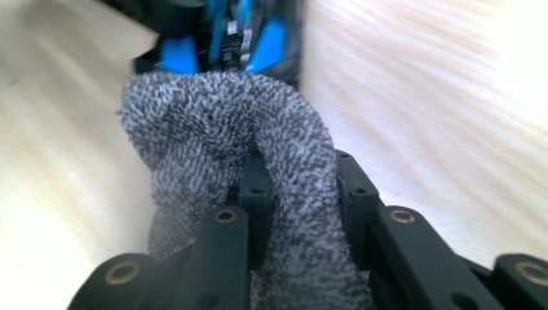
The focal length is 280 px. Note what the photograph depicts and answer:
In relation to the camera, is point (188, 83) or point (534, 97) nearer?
point (188, 83)

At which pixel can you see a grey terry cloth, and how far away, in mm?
(212, 129), 88 mm

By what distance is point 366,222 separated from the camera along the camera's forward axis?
0.243 feet

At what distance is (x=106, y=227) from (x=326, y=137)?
0.346ft

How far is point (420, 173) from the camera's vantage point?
0.390ft

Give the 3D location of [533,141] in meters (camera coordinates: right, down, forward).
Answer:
(0.111, -0.006, 0.119)

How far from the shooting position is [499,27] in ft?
0.456

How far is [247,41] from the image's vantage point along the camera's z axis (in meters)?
0.116

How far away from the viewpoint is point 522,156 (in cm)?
11.7

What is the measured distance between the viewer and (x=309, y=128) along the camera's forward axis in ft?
0.271

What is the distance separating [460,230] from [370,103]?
65mm

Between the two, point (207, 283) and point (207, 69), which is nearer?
point (207, 283)

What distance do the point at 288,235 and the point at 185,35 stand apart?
9.5 centimetres

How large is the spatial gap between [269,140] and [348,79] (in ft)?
0.235

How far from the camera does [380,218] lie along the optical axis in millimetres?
71

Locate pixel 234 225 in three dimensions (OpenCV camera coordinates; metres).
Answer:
(-0.009, 0.017, 0.067)

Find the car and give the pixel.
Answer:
(220,39)

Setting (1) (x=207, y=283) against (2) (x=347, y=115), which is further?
(2) (x=347, y=115)

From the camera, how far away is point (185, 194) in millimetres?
89
